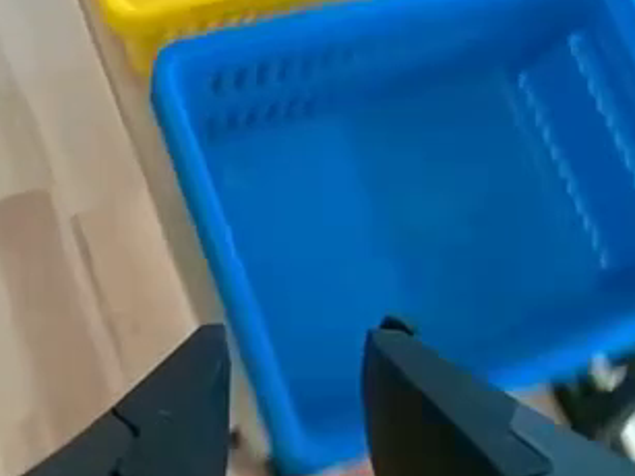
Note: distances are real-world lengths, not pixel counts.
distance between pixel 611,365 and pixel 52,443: 32.6 centimetres.
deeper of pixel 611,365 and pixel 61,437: Pixel 611,365.
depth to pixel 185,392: 7.7 centimetres.
